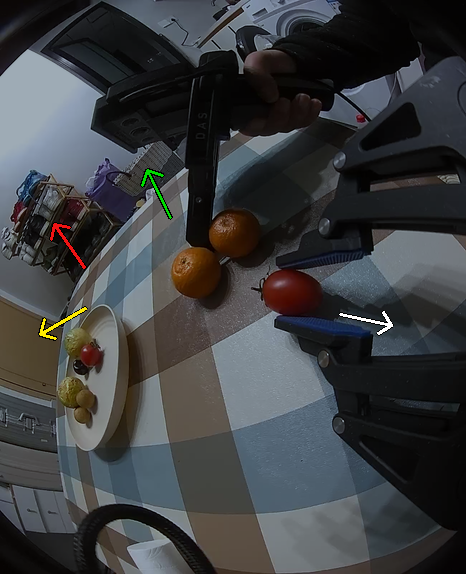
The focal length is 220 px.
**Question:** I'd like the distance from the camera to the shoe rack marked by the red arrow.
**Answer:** 1.323 meters

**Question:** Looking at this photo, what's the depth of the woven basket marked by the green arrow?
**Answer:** 1.049 meters

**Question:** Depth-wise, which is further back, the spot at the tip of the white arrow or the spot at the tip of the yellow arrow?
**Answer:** The spot at the tip of the yellow arrow

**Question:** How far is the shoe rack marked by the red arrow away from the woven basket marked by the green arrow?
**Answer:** 0.993 meters

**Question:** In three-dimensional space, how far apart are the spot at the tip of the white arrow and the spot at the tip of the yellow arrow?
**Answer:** 2.816 meters

